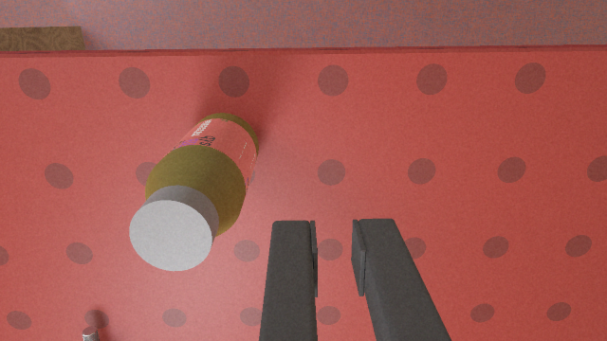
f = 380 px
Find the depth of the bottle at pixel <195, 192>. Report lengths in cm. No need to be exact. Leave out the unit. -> 14
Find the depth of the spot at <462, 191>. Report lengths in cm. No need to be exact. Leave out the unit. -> 25
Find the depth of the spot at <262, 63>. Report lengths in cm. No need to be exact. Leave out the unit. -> 22
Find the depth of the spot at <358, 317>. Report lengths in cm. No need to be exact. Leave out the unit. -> 29
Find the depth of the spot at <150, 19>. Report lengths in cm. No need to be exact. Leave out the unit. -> 94
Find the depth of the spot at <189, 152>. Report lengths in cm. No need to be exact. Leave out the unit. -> 16
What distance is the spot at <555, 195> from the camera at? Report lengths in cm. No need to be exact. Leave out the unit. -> 26
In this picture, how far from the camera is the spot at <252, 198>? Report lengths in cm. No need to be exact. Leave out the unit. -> 25
